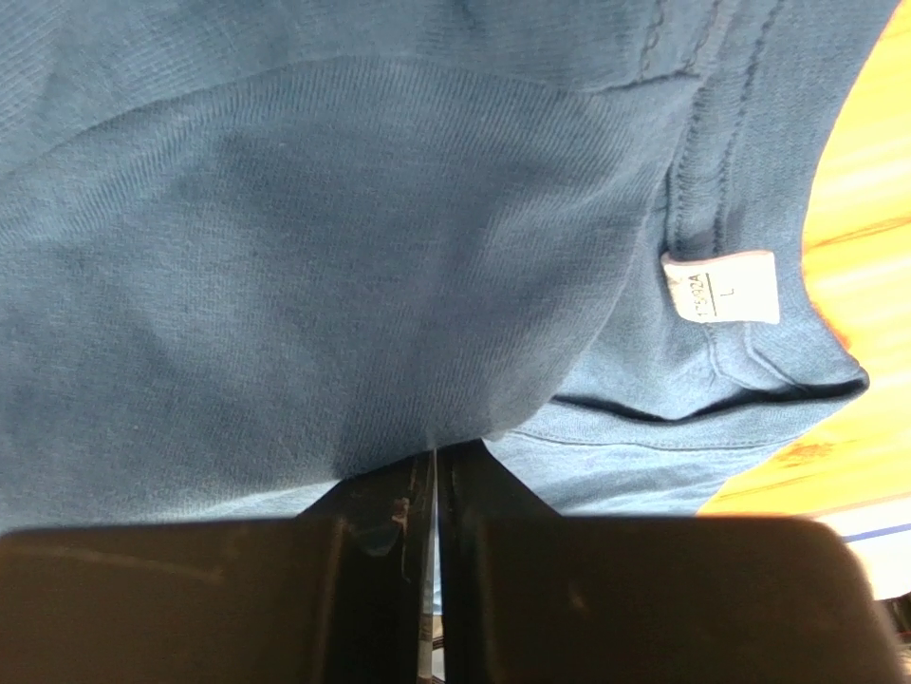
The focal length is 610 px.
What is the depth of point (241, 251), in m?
0.096
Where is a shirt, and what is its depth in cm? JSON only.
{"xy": [269, 257], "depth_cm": 9.7}
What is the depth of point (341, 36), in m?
0.075
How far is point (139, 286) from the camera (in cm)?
9.9
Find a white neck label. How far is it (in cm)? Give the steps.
Location: (720, 285)
Endpoints: (669, 291), (777, 286)
Span in the image = sqrt((777 - 669)^2 + (291 - 286)^2) = 108 px
Physical span: about 2.3 cm
Distance from the camera = focal length * physical span / span in the image = 610 * 2.3 / 108 = 13.0 cm
